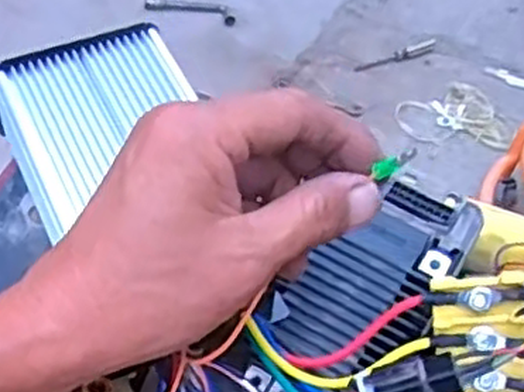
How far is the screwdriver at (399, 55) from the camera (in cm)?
140.0
